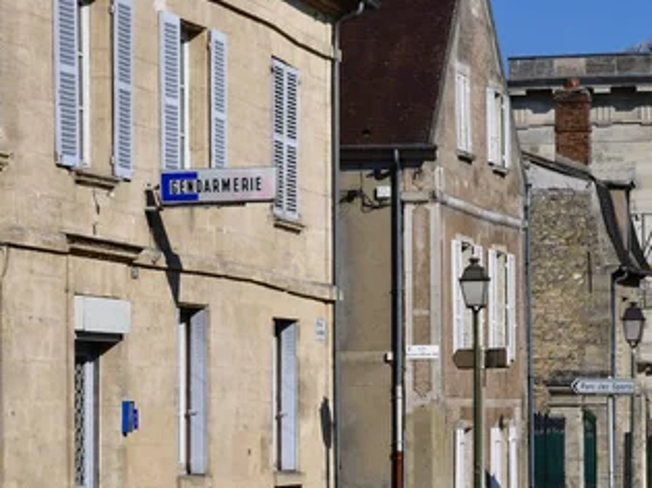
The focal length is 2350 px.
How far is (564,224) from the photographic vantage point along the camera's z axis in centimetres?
4489

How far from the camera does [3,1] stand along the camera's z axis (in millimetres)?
21035

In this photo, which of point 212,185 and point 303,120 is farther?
point 303,120

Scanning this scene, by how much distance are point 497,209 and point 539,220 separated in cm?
706

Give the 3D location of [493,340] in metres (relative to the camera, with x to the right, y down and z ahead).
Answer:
(2.67, 1.53, 37.48)

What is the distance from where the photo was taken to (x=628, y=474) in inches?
1498

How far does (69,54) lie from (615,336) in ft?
81.6

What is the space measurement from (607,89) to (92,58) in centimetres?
3866

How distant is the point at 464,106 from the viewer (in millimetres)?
36199

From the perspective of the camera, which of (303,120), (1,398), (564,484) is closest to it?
(1,398)

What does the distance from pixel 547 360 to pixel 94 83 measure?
22.5 meters

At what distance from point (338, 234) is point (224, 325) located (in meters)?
5.97

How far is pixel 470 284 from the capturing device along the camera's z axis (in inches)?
1080

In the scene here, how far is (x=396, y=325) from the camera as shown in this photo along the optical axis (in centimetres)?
3414

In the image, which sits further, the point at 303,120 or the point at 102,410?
the point at 303,120

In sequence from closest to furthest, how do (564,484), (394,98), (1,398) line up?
(1,398), (394,98), (564,484)

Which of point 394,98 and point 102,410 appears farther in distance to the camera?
point 394,98

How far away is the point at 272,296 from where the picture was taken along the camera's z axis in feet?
92.8

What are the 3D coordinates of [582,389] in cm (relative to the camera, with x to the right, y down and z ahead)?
(368, 209, 3369)

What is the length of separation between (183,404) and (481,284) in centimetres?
394

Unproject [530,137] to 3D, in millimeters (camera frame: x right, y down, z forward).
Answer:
(5323, -2768, 61218)

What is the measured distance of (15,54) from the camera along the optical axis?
21262 millimetres

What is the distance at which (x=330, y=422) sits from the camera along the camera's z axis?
30419 millimetres
